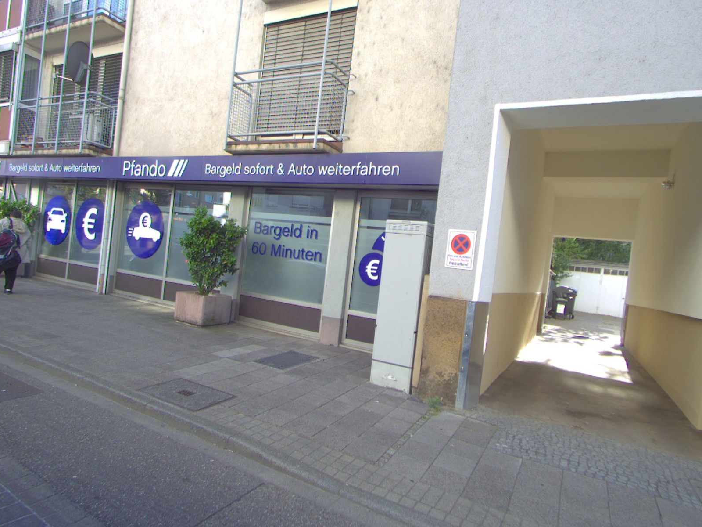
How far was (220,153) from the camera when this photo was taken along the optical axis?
8.29 m

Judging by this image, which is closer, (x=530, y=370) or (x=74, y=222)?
(x=530, y=370)

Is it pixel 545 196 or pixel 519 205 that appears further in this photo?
pixel 545 196

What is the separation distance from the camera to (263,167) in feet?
23.4

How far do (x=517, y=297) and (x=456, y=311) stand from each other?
3.14 m

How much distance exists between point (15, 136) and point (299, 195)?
7.82 metres

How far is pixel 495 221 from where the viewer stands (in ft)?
15.3

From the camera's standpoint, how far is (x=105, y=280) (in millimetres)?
9532

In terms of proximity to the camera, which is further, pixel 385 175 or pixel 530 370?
pixel 530 370

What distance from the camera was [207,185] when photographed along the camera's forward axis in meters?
8.26

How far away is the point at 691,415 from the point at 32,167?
13.6 m

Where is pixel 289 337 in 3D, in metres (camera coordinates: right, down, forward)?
(-1.03, 1.20, 7.16)

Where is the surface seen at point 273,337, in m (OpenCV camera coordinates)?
(-1.29, 1.18, 7.14)

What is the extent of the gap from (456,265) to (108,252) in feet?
26.7

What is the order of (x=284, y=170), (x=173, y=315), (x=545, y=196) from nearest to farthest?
(x=284, y=170) → (x=173, y=315) → (x=545, y=196)

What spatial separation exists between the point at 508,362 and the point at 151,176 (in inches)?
289

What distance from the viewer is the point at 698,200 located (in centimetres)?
600

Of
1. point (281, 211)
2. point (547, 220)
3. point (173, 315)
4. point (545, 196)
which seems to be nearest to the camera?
point (173, 315)

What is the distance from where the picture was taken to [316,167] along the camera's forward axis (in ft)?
21.9

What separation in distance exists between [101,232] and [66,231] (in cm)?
134

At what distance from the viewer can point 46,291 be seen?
9314 mm

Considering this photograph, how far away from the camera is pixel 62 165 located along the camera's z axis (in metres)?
9.83

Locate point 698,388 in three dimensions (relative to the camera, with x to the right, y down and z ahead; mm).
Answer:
(4161, 1444, 5184)
